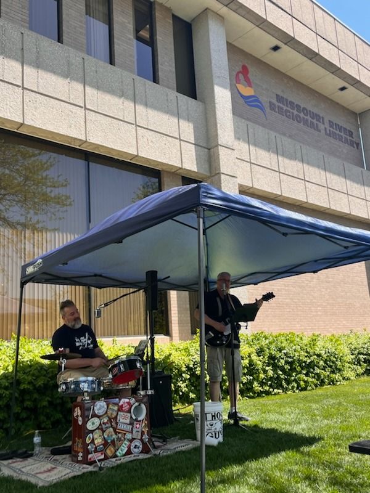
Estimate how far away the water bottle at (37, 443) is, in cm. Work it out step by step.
Edge pixels: (37, 430), (37, 453)
Actual span ≈ 27.3 cm
Span in pixels = 453 - 430 = 23 px
Focal length ≈ 480 px
Depth = focal length * actual span / span in pixels = 480 * 27.3 / 23 = 569.7 cm
